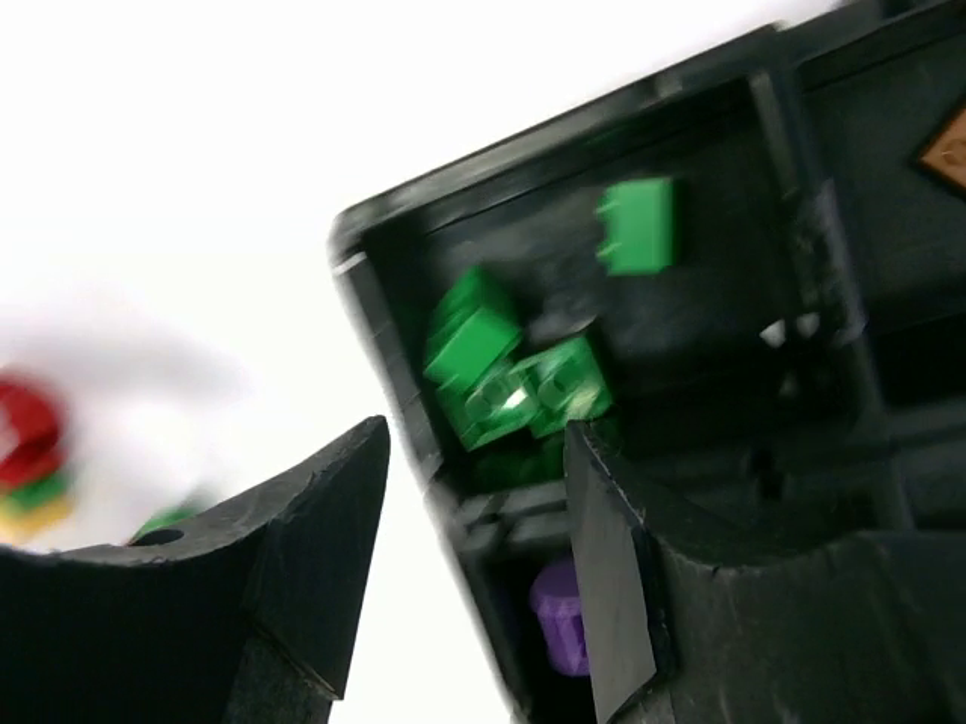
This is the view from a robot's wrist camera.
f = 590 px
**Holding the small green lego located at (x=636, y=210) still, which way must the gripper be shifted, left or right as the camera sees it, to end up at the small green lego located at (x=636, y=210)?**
right

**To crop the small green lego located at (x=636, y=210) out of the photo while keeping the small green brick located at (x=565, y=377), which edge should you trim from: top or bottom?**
top

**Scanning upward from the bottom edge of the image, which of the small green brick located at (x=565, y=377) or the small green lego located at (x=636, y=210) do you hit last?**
the small green lego

